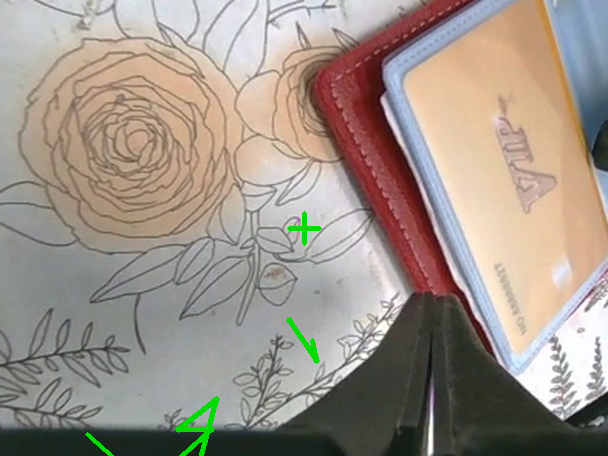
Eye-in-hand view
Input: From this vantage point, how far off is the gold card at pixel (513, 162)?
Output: 16.8cm
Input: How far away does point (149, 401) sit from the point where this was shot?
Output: 14.3cm
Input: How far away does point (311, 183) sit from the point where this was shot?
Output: 15.3cm
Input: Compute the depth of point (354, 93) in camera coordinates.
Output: 14.8cm
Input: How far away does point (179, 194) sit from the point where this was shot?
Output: 14.0cm
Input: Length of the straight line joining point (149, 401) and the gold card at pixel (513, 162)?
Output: 10.3cm
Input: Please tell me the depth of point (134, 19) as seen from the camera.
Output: 13.1cm
